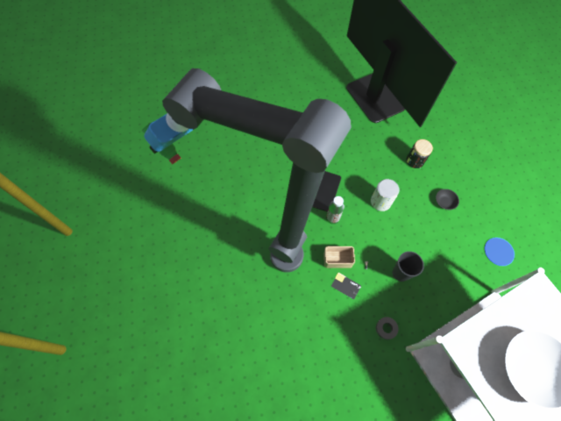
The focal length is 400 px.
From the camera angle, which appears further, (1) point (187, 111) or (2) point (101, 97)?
(2) point (101, 97)

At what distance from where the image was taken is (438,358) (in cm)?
118.5

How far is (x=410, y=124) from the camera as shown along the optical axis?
1.560 m

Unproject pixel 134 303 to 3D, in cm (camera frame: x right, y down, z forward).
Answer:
(-45.6, 29.2, 126.3)

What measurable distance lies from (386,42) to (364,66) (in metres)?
0.325

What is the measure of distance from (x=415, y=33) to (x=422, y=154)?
1.311 ft

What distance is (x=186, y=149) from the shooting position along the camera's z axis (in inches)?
59.02

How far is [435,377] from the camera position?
116.3 cm

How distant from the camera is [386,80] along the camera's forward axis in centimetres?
148.2

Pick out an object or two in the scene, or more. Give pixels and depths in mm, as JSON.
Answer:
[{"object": "bottle", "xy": [335, 210], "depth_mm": 1287}, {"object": "monitor", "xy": [396, 61], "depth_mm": 1381}, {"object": "jar", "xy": [419, 153], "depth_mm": 1393}]

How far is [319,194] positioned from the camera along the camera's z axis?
141.9 centimetres

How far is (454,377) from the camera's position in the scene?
116.3 cm

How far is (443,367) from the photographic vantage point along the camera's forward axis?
46.25 inches

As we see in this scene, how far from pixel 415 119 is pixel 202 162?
0.798 meters

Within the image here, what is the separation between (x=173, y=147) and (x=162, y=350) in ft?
1.990

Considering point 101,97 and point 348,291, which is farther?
point 101,97

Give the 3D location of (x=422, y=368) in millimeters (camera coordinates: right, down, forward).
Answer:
(428, 475, 1174)

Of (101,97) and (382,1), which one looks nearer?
(382,1)
